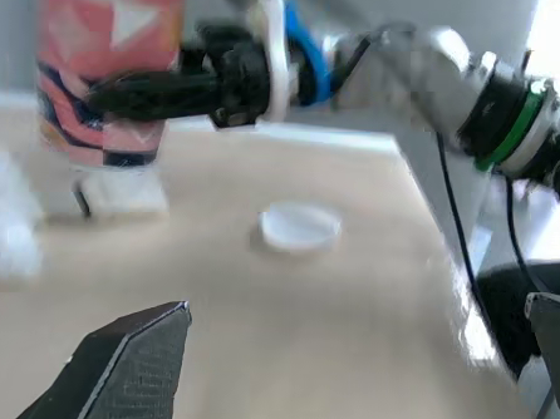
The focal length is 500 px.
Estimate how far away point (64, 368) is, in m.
0.069
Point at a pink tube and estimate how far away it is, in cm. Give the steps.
Pixel: (108, 21)
Edges: (39, 68), (164, 69)
Apparent size = sqrt((164 - 39)^2 + (69 - 68)^2) = 125 px
True size: about 7.4 cm
Depth = focal length * true size / apparent size = 500 * 7.4 / 125 = 29.6 cm
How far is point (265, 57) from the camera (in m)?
0.323
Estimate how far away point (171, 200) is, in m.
0.435
